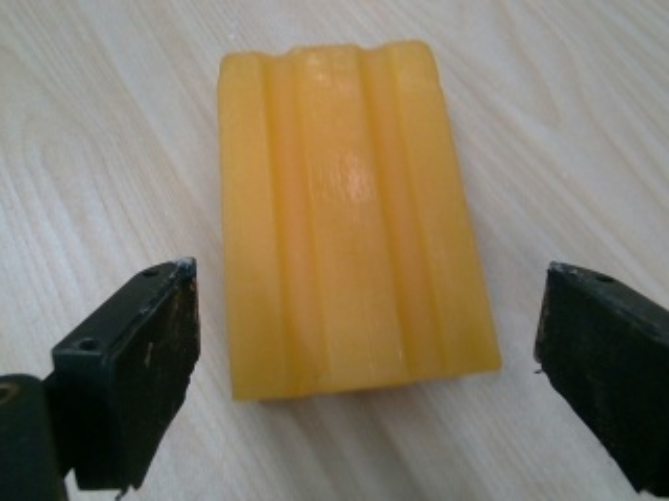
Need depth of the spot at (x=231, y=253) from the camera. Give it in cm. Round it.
roughly 13 cm
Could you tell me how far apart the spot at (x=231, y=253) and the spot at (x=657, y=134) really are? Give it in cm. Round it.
roughly 17 cm
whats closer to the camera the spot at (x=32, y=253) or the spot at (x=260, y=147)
the spot at (x=260, y=147)
